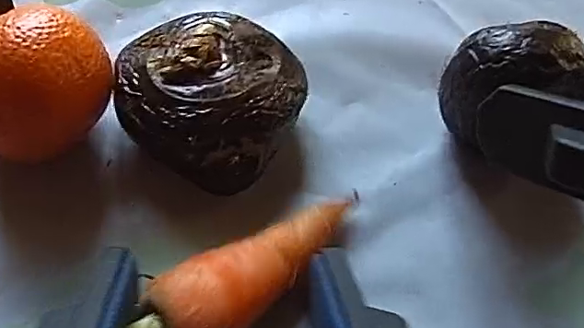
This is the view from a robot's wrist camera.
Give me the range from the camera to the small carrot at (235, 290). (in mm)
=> 108
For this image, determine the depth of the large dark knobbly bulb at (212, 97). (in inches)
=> 5.0
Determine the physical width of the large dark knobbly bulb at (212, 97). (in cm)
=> 4.5
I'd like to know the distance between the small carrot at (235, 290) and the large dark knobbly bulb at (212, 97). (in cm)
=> 4.4
